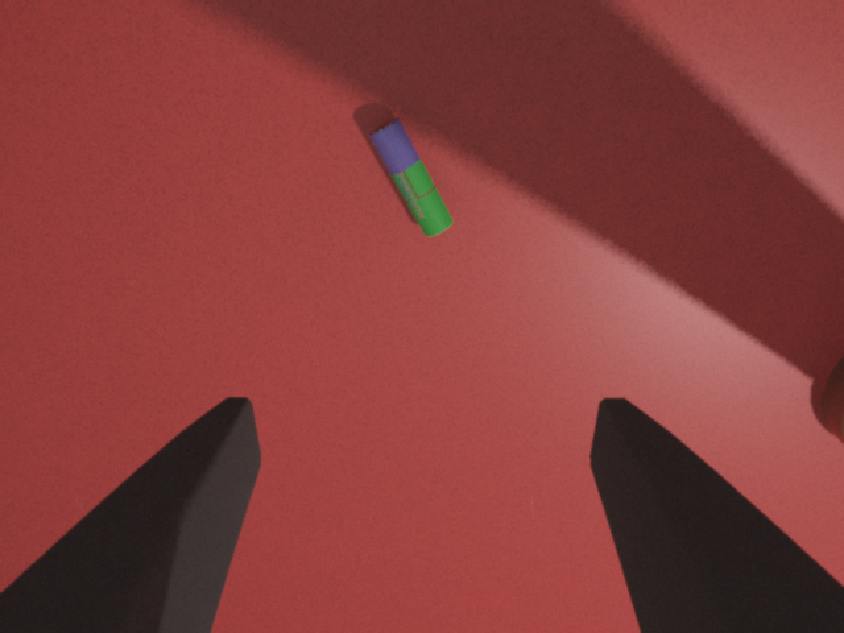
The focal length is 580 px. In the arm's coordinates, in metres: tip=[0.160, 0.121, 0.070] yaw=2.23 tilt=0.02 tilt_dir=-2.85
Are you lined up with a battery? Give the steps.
Battery: pixel (410, 177)
Spot straight below the gripper: (423, 203)
Error right in the picture ~ -0.006 m
Error up in the picture ~ 0.011 m
Picture right, in the arm's axes = (cos(yaw), sin(yaw)) = (cos(2.23), sin(2.23)) = (-0.612, 0.790)
Picture up, in the arm's axes = (-sin(yaw), cos(yaw)) = (-0.790, -0.612)
Move = error right * picture right + error up * picture up = -0.006 * (-0.612, 0.790) + 0.011 * (-0.790, -0.612) = (-0.005, -0.011) m
Goal = tip + move = (0.160, 0.121) + (-0.005, -0.011) = (0.155, 0.110) m
Distance to move = sqrt((-0.005)**2 + (-0.011)**2) = 0.012 m
Lined up (within 0.02 m)? 0.012 < 0.02, so yes
